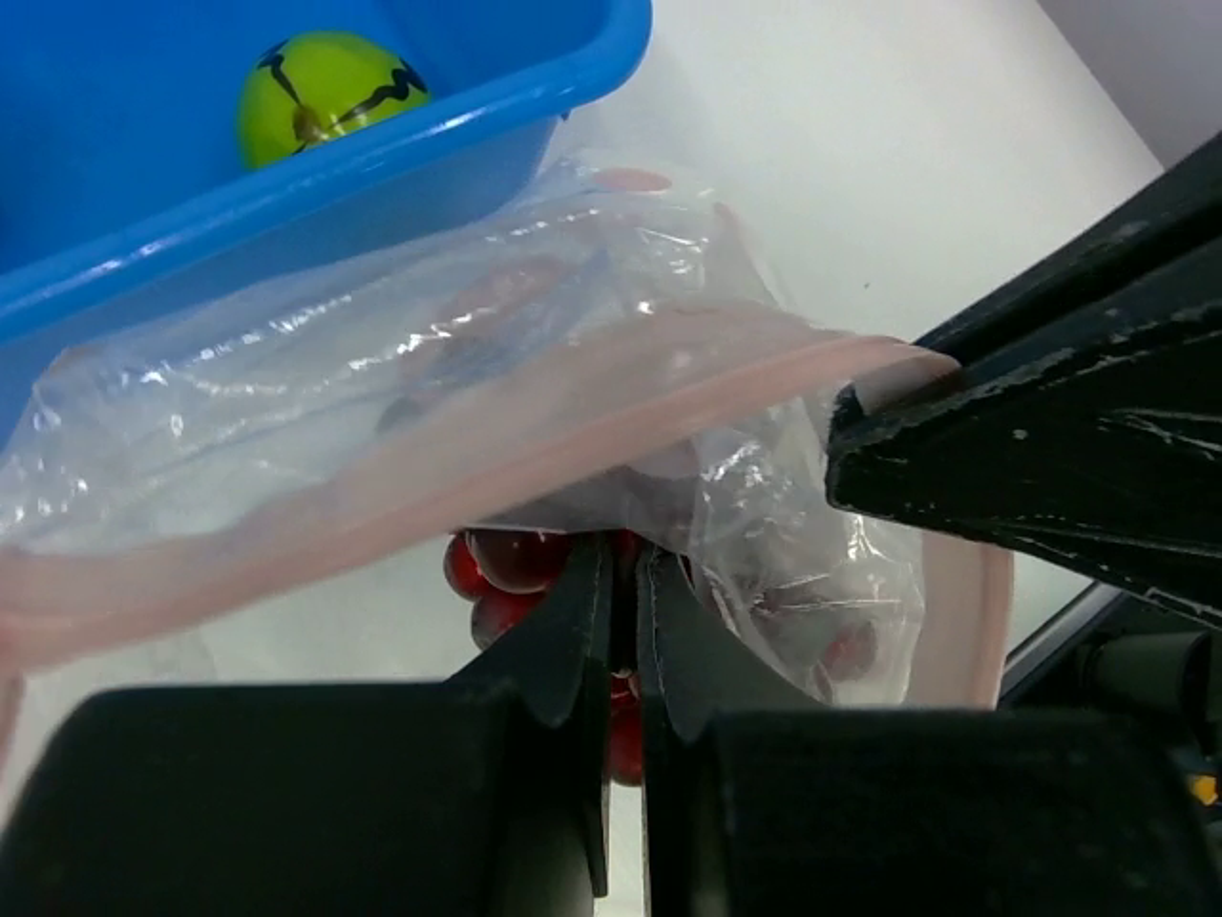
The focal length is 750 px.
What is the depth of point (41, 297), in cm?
20.1
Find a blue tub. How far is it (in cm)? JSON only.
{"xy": [107, 67], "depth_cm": 34.7}
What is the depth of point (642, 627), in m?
0.10
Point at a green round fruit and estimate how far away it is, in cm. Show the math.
Pixel: (319, 86)
Opposite edges: (238, 117), (395, 56)
Size in the image = √((395 − 238)² + (117 − 56)²) = 168 px
Physical size ≈ 6.5 cm
Depth = focal length × physical size / size in the image = 750 × 6.5 / 168 = 29.0 cm
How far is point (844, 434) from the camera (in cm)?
10.6
